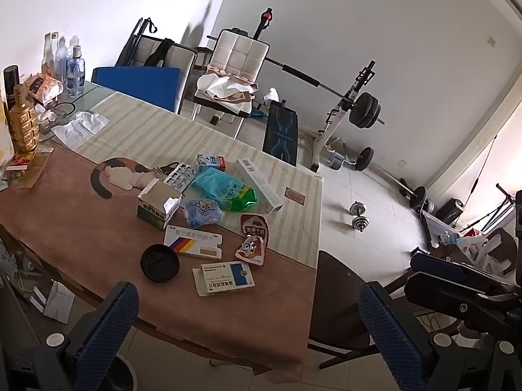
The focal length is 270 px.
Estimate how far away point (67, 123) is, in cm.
71.4
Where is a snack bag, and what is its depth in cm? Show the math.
Position in the image: (232, 193)
Edges: (197, 175), (251, 206)
Apparent size = sqrt((251 - 197)^2 + (206 - 175)^2) = 62 px
Physical size: about 18.0 cm
Distance = focal length * physical size / apparent size = 270 * 18.0 / 62 = 78.4 cm
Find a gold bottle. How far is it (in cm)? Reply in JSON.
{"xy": [21, 125], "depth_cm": 52.4}
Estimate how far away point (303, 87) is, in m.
2.297
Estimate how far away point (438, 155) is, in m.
2.384
